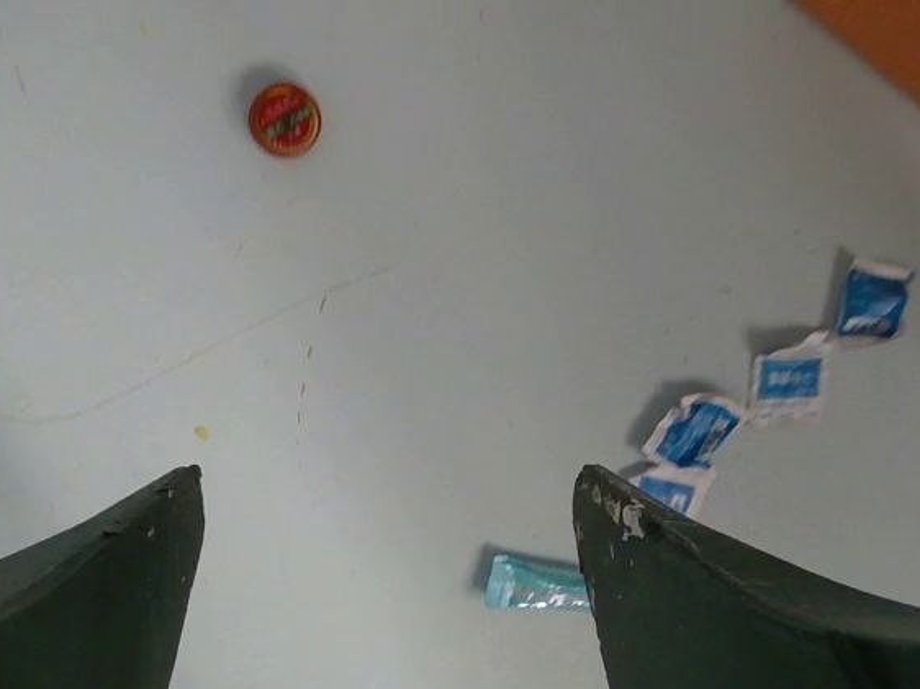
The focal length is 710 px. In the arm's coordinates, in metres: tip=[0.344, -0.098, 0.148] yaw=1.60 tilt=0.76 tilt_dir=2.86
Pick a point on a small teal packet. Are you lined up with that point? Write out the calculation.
Small teal packet: pixel (529, 581)
Where the gripper would land if it went straight down: (291, 391)
Gap right in the image ≈ 0.107 m
Gap up in the image ≈ -0.094 m
Image right, in the arm's axes = (cos(yaw), sin(yaw)) = (cos(1.60), sin(1.60)) = (-0.029, 1.000)
Image up, in the arm's axes = (-sin(yaw), cos(yaw)) = (-1.000, -0.029)
Move = gap right × image right + gap up × image up = 0.107 × (-0.029, 1.000) + (-0.094) × (-1.000, -0.029) = (0.091, 0.110) m
Target = tip + move = (0.344, -0.098) + (0.091, 0.110) = (0.435, 0.012) m
Length of the move = √(0.091² + 0.110²) = 0.143 m
Lined up (within 0.02 m)? 0.143 ≥ 0.02, so no
